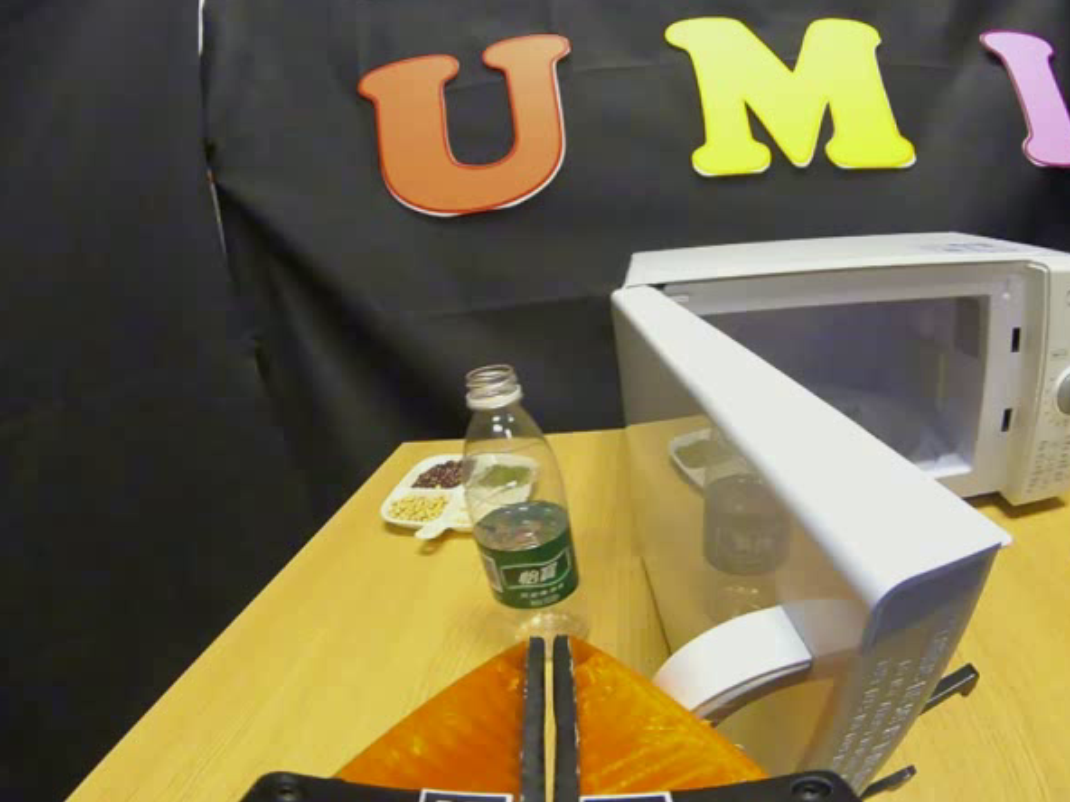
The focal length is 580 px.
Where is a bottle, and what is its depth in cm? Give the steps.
Location: (521, 515)
Endpoints: (468, 515), (565, 494)
Apparent size = sqrt((565 - 468)^2 + (515 - 494)^2) = 99 px
Actual size ≈ 5.7 cm
Distance from the camera = focal length * actual size / apparent size = 580 * 5.7 / 99 = 33.4 cm
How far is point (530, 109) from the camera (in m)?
0.69
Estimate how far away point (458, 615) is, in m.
0.39
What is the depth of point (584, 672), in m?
0.12
